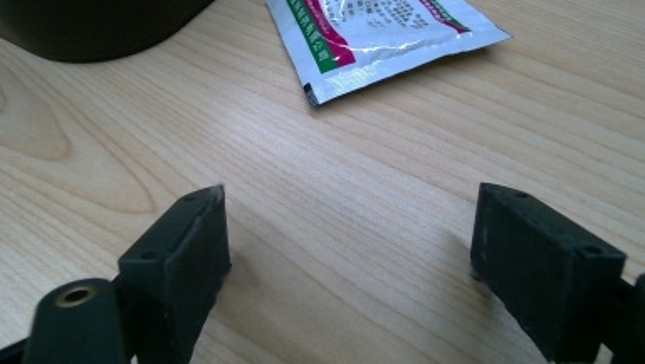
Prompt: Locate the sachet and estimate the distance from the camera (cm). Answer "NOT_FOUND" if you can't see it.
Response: [375, 22], 14.7 centimeters

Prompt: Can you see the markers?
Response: nope

